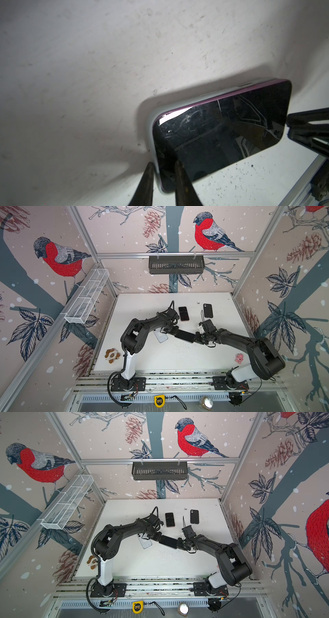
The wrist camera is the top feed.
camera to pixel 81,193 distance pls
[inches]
About 3.3 inches
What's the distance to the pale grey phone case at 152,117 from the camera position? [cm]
About 8.6 centimetres
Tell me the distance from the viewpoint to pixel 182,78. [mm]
About 91 millimetres
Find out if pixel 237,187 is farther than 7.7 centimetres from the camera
Yes
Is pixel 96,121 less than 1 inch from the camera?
No
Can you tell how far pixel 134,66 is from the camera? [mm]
About 77 millimetres
